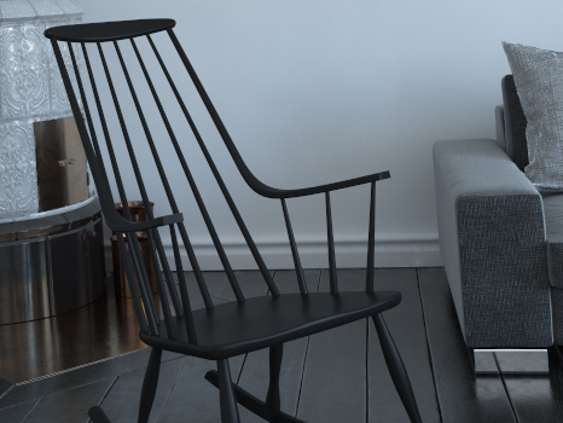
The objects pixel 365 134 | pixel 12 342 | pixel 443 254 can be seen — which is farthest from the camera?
pixel 365 134

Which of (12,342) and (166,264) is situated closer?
(166,264)

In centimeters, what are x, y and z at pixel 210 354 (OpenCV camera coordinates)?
(-14, 26, 209)

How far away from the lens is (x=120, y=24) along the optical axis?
8.90ft

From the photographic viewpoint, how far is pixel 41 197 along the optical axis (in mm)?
3651

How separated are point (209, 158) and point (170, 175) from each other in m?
1.53

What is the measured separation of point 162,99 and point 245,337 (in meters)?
2.13

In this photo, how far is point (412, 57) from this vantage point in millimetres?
4024

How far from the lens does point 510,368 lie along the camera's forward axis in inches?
120

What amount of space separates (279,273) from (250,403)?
1.39 metres

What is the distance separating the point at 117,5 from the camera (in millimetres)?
4071

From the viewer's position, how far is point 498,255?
297 centimetres

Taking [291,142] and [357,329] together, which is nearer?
[357,329]

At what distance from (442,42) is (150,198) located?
1.27 meters

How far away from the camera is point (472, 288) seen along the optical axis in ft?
9.82

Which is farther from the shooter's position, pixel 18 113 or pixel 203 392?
pixel 18 113

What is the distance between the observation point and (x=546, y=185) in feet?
11.1

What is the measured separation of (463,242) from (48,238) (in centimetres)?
144

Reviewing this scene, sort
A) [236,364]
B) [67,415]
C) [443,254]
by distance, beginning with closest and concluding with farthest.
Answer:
1. [67,415]
2. [236,364]
3. [443,254]

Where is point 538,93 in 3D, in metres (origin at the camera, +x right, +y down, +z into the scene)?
(0.80, -0.37, 3.43)

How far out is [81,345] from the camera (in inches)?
134

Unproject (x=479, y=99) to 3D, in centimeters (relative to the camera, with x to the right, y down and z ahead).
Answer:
(73, -41, 404)

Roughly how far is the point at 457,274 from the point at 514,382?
0.30 m
